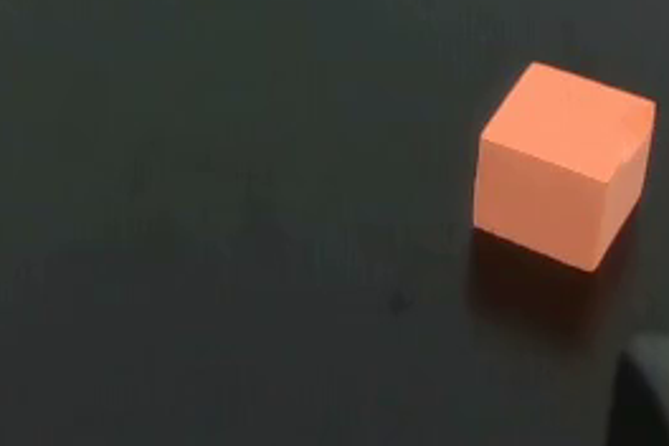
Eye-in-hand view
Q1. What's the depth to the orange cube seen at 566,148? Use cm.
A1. I'd estimate 42.0 centimeters.

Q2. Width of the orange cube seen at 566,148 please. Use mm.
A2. That'd be about 50 millimeters.

